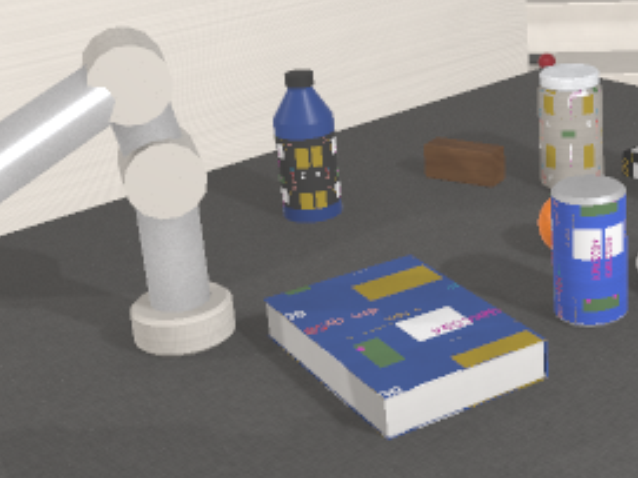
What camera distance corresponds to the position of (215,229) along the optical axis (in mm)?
1391

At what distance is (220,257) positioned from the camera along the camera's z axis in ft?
4.323

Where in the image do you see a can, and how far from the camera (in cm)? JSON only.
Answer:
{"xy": [589, 250], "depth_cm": 105.3}

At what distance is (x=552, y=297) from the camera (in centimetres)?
114.8

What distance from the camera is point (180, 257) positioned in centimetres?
110.8

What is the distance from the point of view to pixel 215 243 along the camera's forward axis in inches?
53.31

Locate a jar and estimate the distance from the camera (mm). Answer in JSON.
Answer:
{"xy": [570, 121], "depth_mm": 1346}

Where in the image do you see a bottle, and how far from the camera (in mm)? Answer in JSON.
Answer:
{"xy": [307, 151], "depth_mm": 1352}

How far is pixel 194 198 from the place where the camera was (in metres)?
1.080

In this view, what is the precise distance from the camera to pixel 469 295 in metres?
1.090

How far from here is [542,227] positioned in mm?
1215
